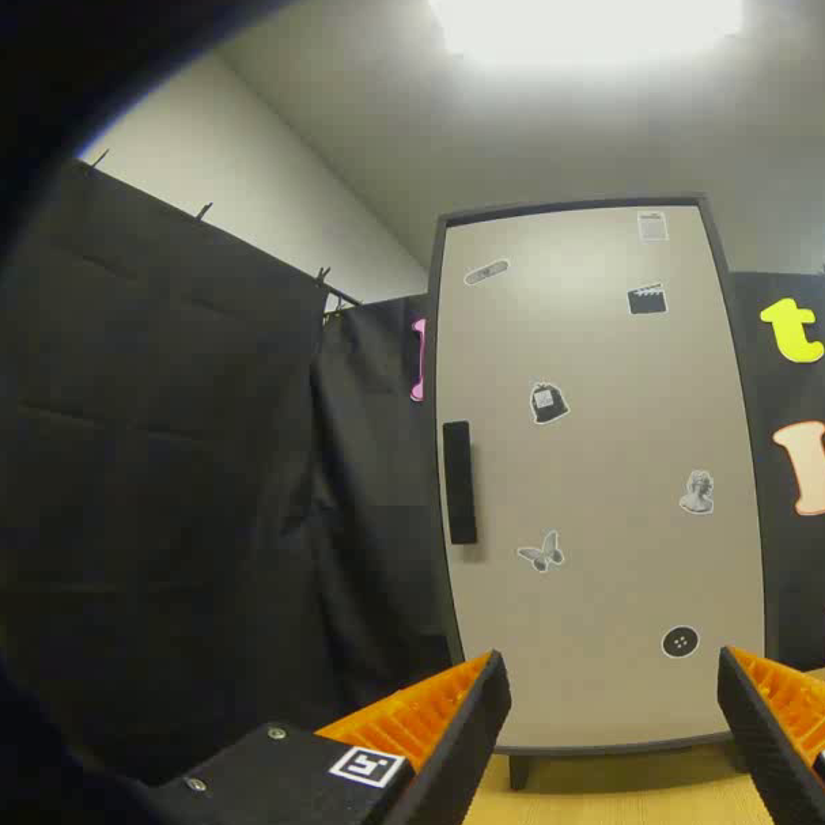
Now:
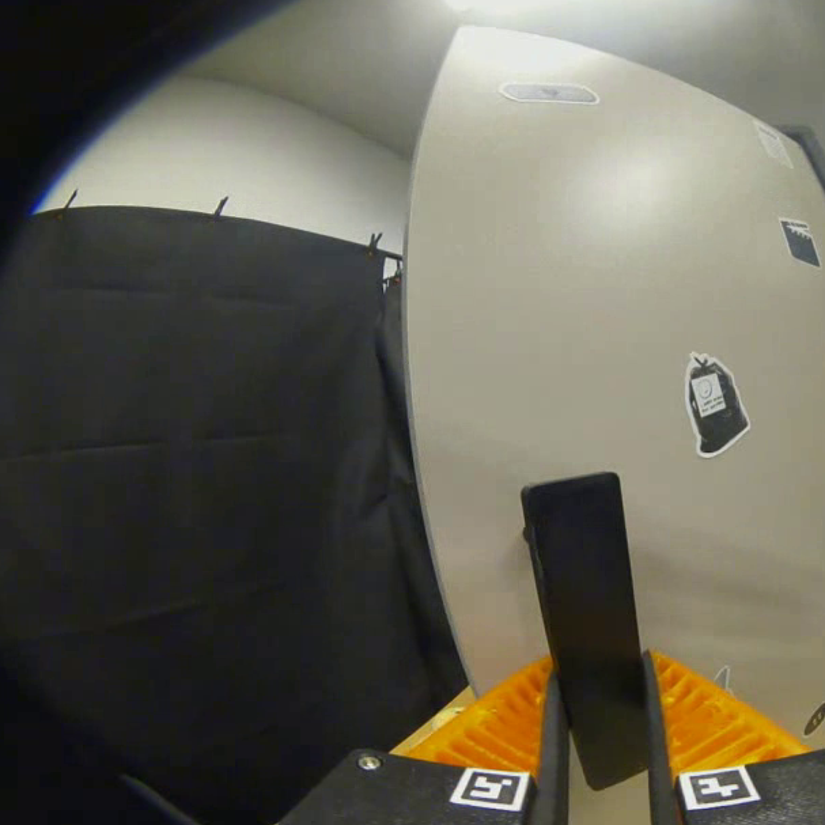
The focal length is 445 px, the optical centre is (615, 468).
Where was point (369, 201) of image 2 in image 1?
[321, 234]
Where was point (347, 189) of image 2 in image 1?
[304, 218]
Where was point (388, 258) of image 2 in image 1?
[331, 294]
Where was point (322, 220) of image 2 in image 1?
[281, 245]
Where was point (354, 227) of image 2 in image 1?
[306, 257]
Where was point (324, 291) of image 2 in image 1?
[278, 320]
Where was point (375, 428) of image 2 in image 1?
[310, 445]
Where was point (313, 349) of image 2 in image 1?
[265, 371]
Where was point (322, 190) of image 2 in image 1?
[283, 223]
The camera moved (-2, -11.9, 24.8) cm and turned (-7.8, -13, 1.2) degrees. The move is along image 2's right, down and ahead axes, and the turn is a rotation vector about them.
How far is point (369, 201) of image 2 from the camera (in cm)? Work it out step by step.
In image 1: (321, 234)
Lens distortion: too large to triangulate
Depth ≈ 153.4 cm
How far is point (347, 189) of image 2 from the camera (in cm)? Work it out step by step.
In image 1: (304, 218)
Lens distortion: too large to triangulate
Depth ≈ 138.6 cm
